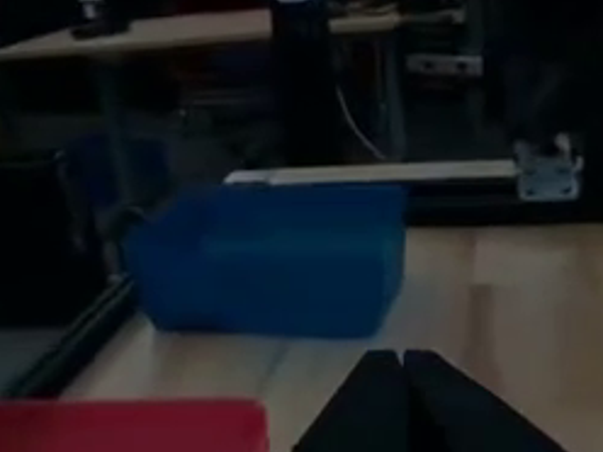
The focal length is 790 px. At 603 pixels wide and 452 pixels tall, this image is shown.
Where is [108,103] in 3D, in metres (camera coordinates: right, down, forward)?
(-0.869, -0.552, 3.603)

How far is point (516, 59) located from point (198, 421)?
0.263m

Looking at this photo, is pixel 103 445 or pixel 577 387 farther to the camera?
pixel 577 387

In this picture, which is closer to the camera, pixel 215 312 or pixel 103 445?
pixel 103 445

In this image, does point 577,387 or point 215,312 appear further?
point 215,312

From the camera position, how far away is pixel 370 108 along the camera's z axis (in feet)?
10.329

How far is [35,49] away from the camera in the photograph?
3.279 metres

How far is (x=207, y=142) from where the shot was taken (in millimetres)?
3915

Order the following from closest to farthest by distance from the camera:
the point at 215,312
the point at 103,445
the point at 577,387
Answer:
the point at 103,445 → the point at 577,387 → the point at 215,312

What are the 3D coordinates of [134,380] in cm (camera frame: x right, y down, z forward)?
(-10.6, 9.9, 50.7)

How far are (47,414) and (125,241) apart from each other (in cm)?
21.1

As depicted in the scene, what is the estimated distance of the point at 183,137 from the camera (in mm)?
3950

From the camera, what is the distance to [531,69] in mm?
433

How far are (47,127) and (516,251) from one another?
10.980 feet

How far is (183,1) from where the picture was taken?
4.018 m

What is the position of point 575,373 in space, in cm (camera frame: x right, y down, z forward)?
(15.9, 8.6, 44.9)

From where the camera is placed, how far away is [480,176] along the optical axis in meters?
0.773

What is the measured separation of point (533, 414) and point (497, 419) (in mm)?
364

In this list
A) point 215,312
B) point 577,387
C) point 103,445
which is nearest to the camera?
point 103,445

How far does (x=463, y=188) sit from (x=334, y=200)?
0.547 ft

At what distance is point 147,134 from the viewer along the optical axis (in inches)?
153.33

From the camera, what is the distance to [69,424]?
14.15 inches

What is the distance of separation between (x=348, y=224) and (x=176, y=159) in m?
3.396
